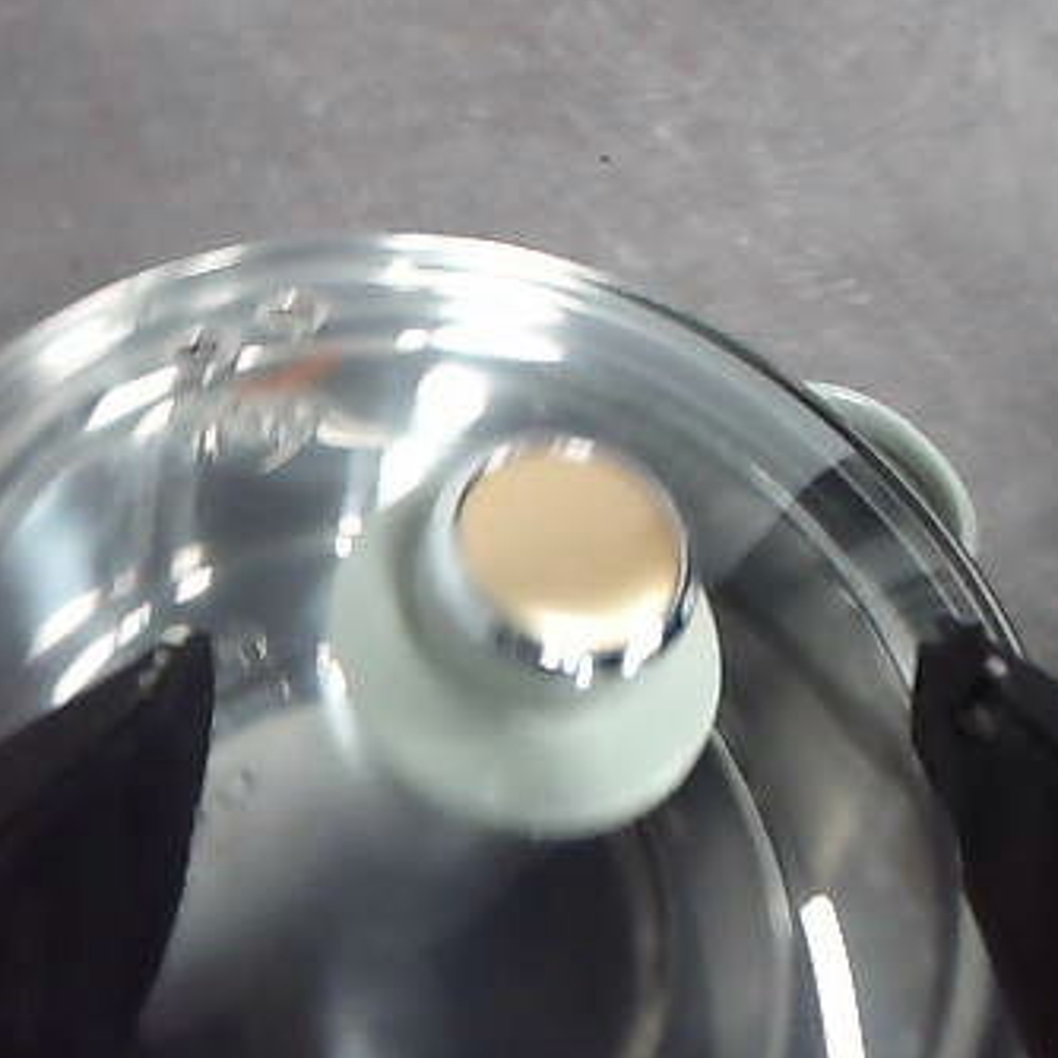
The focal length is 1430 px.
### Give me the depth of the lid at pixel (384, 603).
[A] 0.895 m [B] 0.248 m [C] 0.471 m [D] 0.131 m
[B] 0.248 m

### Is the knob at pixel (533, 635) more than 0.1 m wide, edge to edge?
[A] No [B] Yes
[A] No

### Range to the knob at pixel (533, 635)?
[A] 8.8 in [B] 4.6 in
[A] 8.8 in

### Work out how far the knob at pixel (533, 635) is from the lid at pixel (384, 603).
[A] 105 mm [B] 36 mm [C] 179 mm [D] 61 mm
[B] 36 mm

